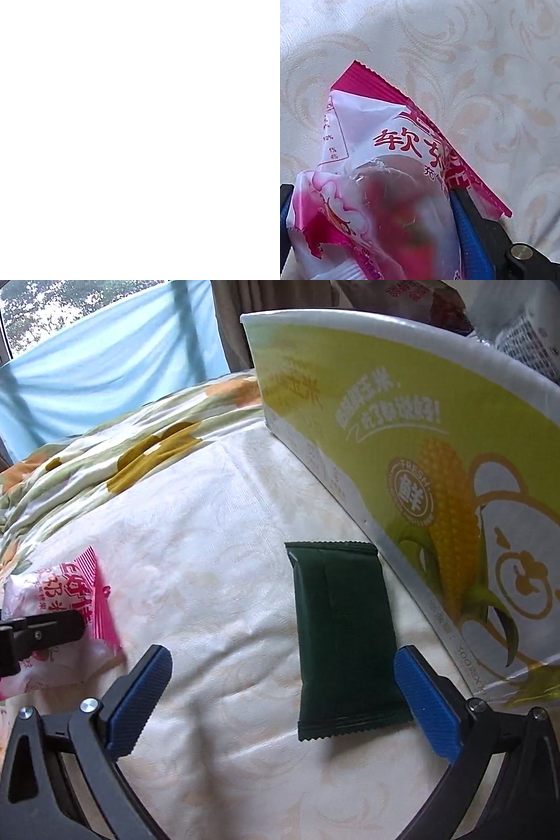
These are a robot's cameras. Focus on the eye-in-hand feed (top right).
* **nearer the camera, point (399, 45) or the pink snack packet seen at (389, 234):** pink snack packet seen at (389, 234)
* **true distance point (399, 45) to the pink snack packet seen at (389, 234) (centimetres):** 11
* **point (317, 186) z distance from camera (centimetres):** 8
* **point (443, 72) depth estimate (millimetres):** 159
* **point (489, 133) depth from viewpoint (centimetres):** 16
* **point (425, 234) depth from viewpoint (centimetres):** 9
